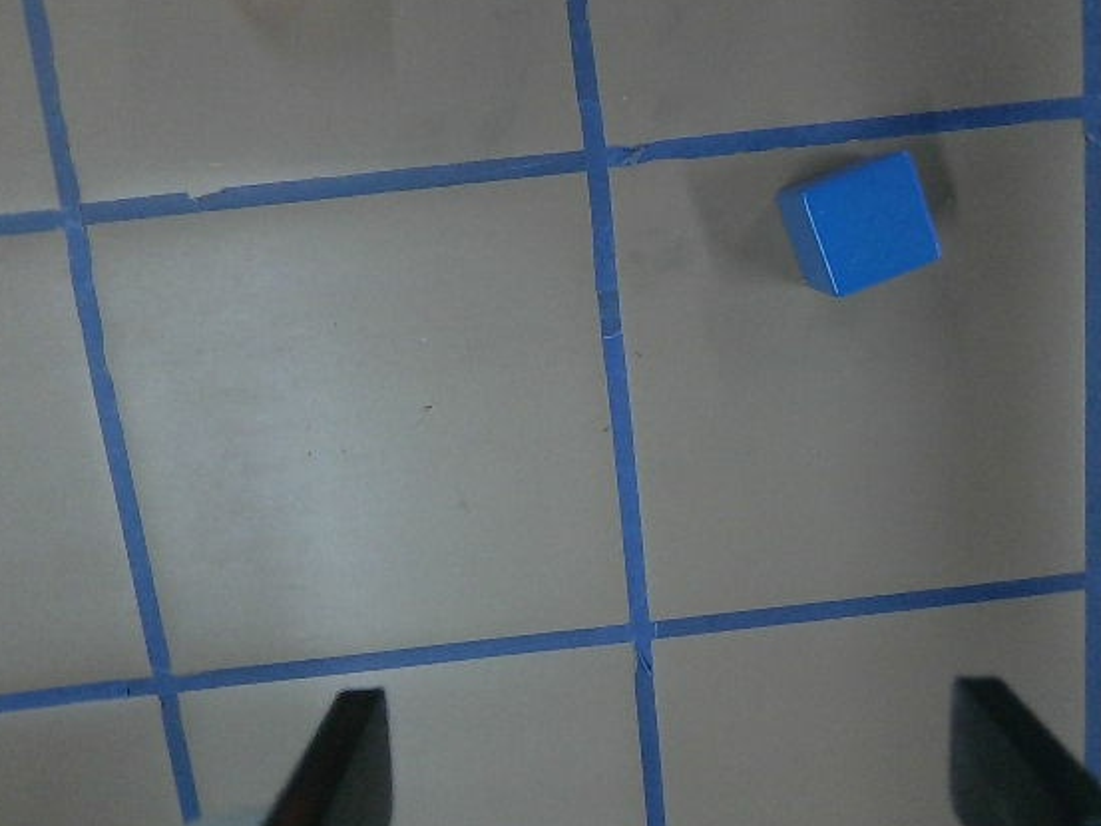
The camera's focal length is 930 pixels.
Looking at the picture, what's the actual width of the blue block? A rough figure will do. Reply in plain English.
Somewhere near 6 cm.
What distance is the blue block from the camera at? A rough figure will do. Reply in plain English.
39 cm from the camera.
